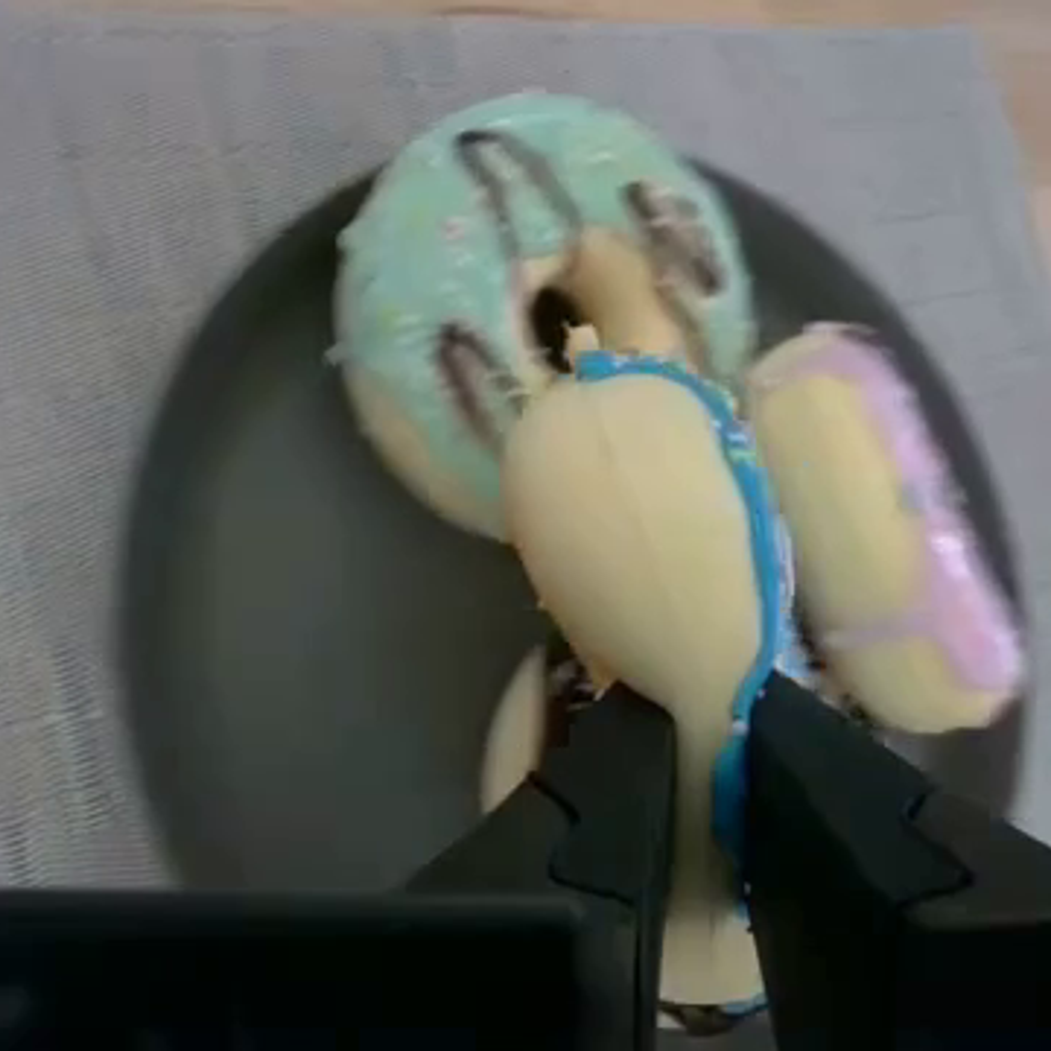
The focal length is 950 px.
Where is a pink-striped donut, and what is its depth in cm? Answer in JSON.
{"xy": [891, 556], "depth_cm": 15.4}
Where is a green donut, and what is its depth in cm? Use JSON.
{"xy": [515, 246], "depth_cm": 16.1}
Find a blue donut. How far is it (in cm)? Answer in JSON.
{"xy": [658, 541], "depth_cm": 9.4}
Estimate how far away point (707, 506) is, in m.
0.096
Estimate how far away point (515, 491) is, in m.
0.104
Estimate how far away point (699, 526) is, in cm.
9.5
